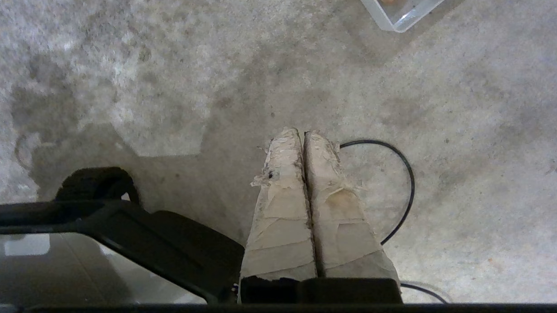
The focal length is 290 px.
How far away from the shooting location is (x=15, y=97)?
1.668ft

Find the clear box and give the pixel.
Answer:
(404, 14)

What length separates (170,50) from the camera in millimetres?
476

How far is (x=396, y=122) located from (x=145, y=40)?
0.442 metres

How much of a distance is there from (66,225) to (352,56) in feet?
1.448

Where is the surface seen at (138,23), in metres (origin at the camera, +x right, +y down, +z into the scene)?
(-0.229, -0.216, 0.466)

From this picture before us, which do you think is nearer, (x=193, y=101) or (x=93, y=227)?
(x=93, y=227)

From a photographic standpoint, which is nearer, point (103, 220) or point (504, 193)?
point (103, 220)

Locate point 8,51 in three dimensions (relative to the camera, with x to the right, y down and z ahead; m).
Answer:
(-0.462, -0.180, 0.487)

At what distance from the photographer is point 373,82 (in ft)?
1.560

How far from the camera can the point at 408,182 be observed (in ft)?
1.702

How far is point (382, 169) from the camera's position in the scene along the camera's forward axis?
51.4cm

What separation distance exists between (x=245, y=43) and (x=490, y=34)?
38.4 centimetres

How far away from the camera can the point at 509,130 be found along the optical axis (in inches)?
19.35

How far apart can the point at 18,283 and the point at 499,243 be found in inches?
29.41

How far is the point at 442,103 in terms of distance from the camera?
480 mm

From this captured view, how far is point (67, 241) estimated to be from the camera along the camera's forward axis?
0.284 m
